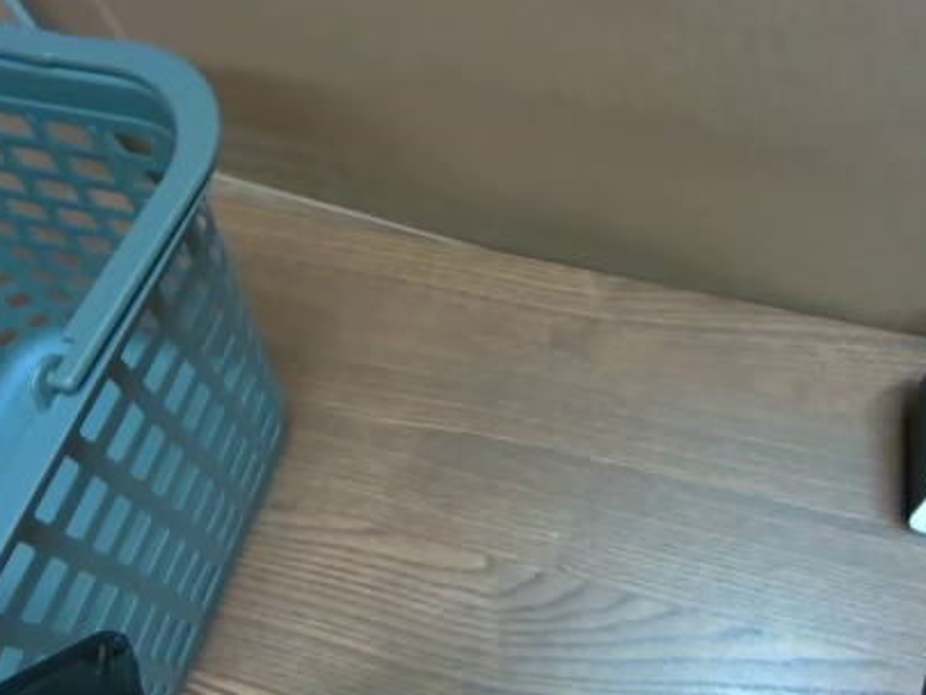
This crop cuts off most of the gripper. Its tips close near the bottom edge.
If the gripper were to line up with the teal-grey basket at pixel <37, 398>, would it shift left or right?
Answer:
left
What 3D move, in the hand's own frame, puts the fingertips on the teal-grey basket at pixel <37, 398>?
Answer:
0.180 m left; 0.044 m down; 0.178 m forward
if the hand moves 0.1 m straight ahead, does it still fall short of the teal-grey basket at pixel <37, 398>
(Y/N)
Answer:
Y
